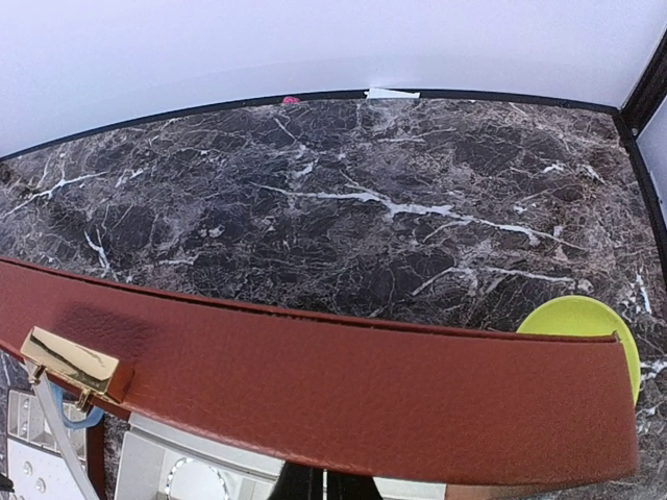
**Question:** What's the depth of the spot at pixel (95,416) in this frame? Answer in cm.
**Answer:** 22 centimetres from the camera.

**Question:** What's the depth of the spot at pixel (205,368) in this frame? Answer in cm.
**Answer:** 6 centimetres from the camera.

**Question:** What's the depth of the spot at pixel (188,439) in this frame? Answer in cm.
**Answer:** 21 centimetres from the camera.

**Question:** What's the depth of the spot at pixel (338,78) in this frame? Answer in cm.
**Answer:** 39 centimetres from the camera.

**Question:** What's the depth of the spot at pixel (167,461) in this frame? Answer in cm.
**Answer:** 25 centimetres from the camera.

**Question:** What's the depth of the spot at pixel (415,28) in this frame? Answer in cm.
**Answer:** 32 centimetres from the camera.

